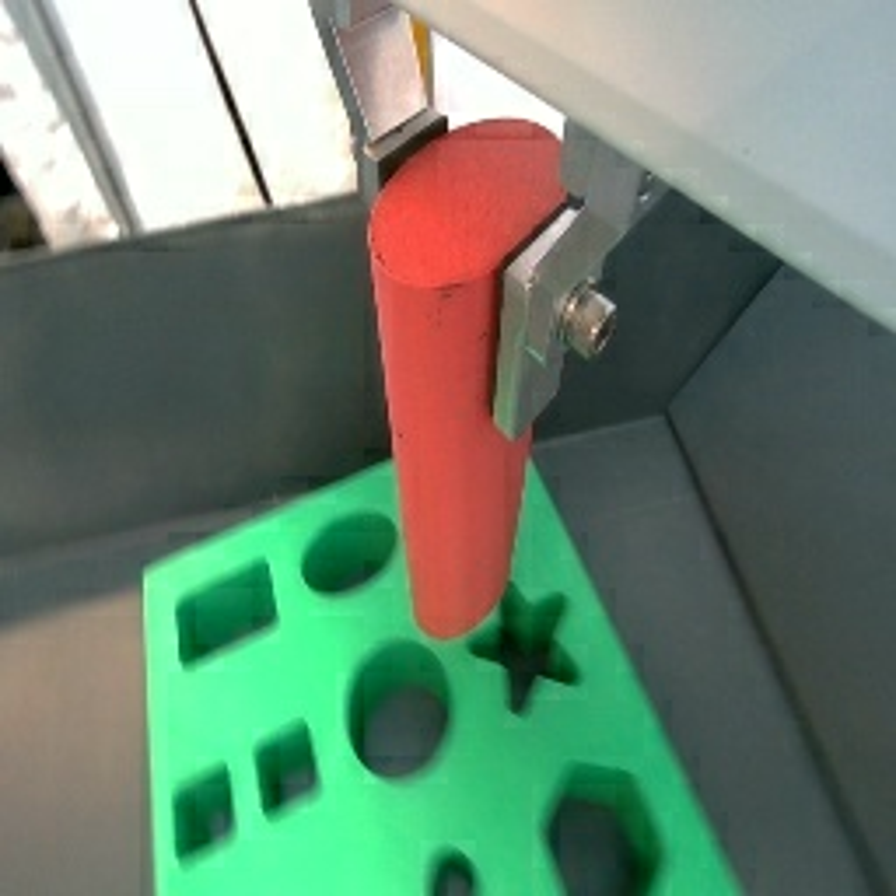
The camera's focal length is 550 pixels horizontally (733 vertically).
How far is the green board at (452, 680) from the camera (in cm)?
27.8
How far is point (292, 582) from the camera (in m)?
0.301
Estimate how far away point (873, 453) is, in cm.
29.8
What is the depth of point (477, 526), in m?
0.173
